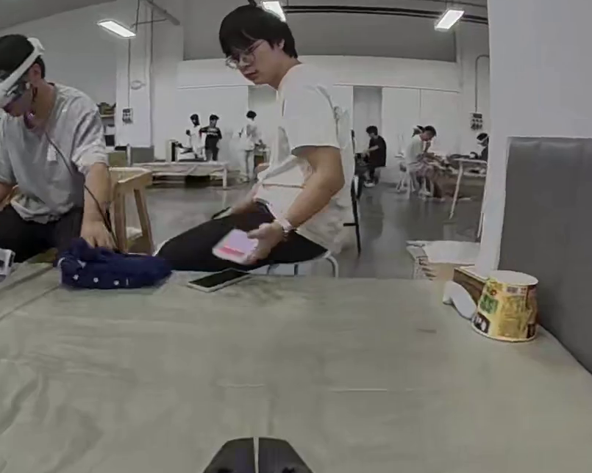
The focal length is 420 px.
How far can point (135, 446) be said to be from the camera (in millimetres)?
405

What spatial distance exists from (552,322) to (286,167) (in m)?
0.80

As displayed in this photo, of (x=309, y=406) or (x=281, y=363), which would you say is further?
(x=281, y=363)

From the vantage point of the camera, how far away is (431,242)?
11.841ft

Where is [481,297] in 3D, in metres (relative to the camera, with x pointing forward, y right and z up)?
(0.759, 0.360, -0.113)

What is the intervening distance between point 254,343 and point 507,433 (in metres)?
0.42

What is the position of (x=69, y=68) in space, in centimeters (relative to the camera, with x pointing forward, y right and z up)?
(839.7, -521.4, 404.5)

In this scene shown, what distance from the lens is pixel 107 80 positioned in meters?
8.47

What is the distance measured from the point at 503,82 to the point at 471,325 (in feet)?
2.97

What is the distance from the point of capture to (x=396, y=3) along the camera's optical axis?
8.06m

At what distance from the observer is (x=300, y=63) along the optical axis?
48.19 inches

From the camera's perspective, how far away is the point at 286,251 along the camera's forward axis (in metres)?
1.21

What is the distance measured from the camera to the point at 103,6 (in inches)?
319.65

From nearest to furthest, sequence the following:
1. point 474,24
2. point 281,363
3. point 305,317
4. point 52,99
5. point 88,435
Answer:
point 88,435, point 281,363, point 305,317, point 52,99, point 474,24

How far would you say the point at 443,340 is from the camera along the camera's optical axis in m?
0.71

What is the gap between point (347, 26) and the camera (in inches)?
320.00

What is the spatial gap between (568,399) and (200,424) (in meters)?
0.52

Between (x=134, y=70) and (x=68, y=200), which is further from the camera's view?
(x=134, y=70)

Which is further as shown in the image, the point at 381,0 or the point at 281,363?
the point at 381,0

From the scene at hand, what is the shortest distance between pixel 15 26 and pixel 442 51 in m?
10.40

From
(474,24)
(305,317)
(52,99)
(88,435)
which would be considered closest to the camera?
(88,435)

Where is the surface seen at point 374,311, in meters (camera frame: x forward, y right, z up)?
(0.837, 0.162, -0.152)

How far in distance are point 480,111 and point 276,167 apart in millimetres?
8333
